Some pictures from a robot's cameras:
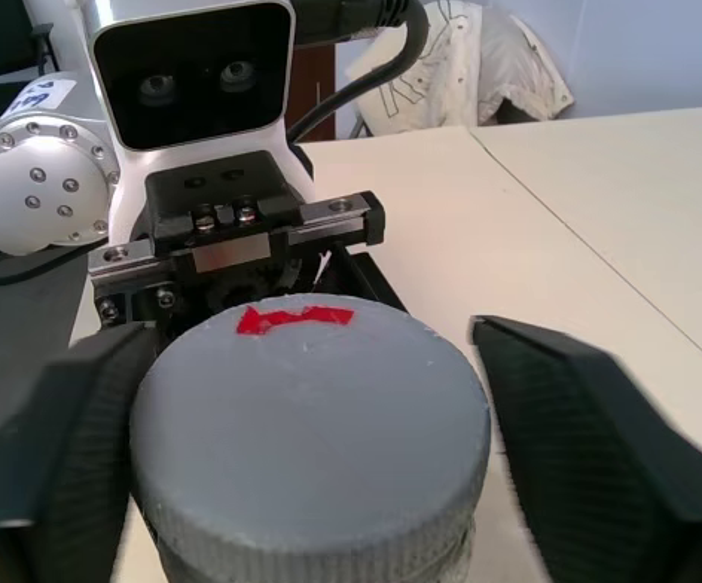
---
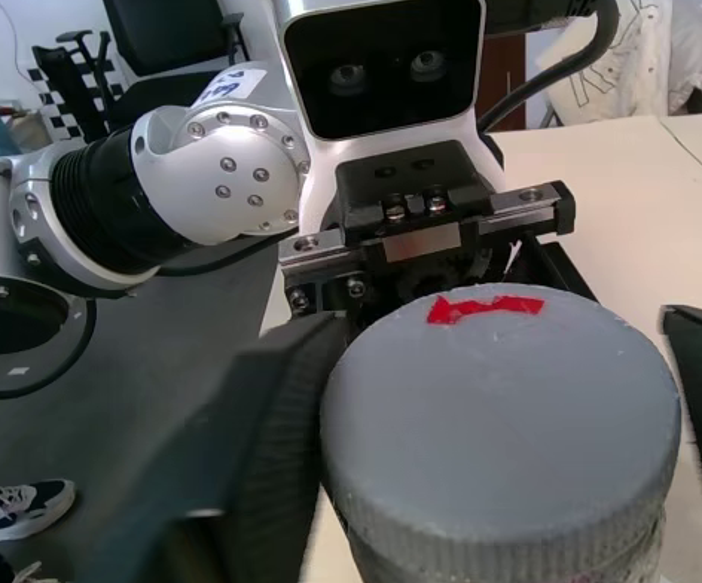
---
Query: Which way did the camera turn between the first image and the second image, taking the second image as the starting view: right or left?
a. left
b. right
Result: b
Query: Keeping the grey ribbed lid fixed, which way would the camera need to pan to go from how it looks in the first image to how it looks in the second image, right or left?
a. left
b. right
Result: a
